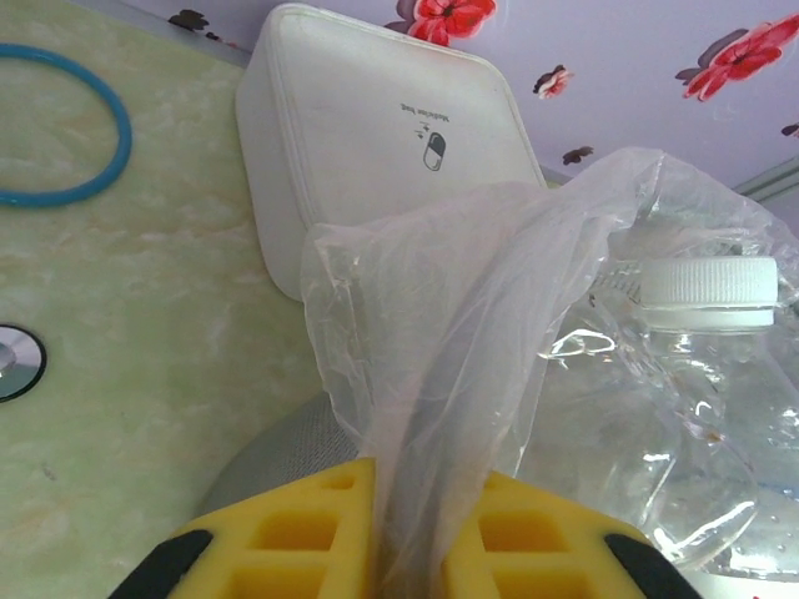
Gripper needs to face the white rounded-square container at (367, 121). What's the shift across and up/down? left by 3.1 cm / up by 0.9 cm
Which of the blue stethoscope and the small metal disc is closer to the fingertips of the robot arm? the small metal disc
Along the direction of approach, how far does the white rounded-square container lie ahead of the tips? ~32.0 cm
